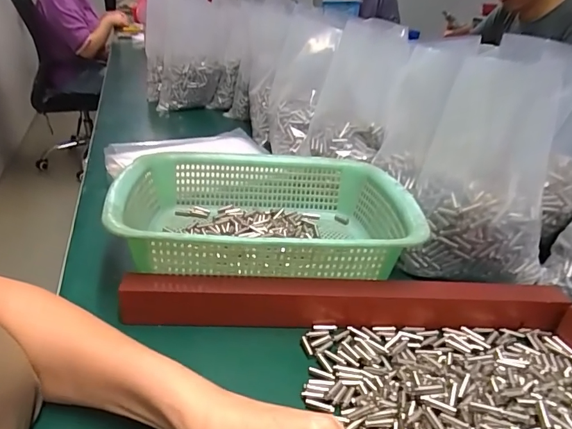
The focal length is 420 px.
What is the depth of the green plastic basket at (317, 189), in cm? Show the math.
Edges: (101, 215), (428, 223)
Physical size ~ 36.0 cm
Size in pixels = sqrt((428 - 101)**2 + (223 - 215)**2) = 327 px
Depth = focal length * physical size / size in pixels = 420 * 36.0 / 327 = 46.2 cm
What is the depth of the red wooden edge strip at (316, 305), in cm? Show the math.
Edges: (119, 300), (565, 311)
Physical size ~ 39.9 cm
Size in pixels = sqrt((565 - 119)**2 + (311 - 300)**2) = 446 px
Depth = focal length * physical size / size in pixels = 420 * 39.9 / 446 = 37.6 cm
